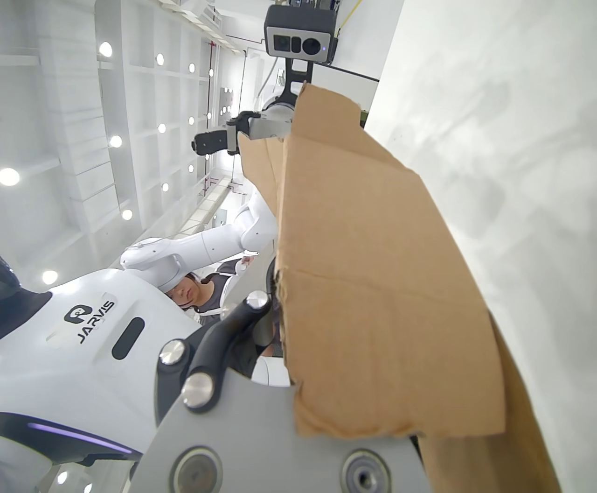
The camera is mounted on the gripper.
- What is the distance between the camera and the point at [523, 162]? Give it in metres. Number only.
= 0.18
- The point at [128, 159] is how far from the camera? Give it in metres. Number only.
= 4.55
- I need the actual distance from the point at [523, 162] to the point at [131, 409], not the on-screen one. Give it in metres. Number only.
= 0.55
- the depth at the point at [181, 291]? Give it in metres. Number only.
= 0.93
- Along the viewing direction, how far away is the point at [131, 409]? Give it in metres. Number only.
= 0.29
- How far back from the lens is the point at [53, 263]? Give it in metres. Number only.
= 3.59
